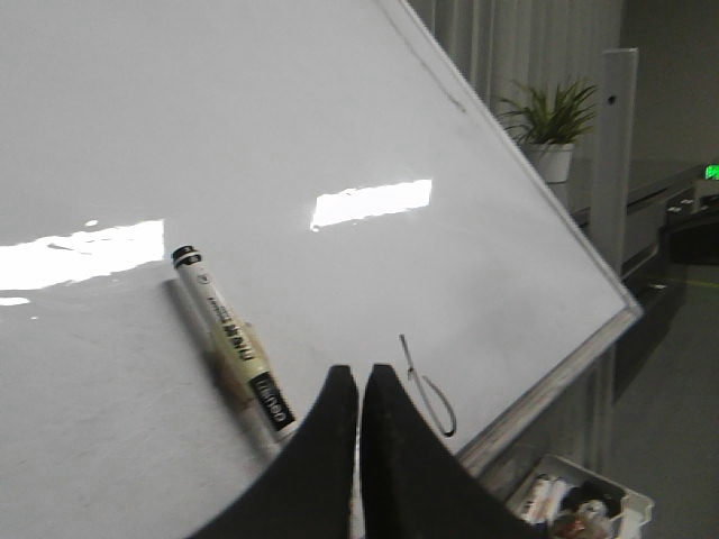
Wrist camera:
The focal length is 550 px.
Which object has the greater depth, the surface at (424, 58) or the surface at (292, 250)?
The surface at (424, 58).

the depth at the surface at (124, 258)?
302 millimeters.

Roughly how much farther back than the surface at (129, 314) is the surface at (367, 24)?
349 millimeters.

Tell me if the surface at (134, 418) is nearer to the camera than 100 millimeters.
No.

What is the direct line distance between the surface at (134, 418) and the surface at (124, 258)?
88 millimeters.

Range to the surface at (283, 402)?
278 millimeters.

How far is it from the surface at (367, 24) over to the surface at (283, 402)?
490 millimeters.

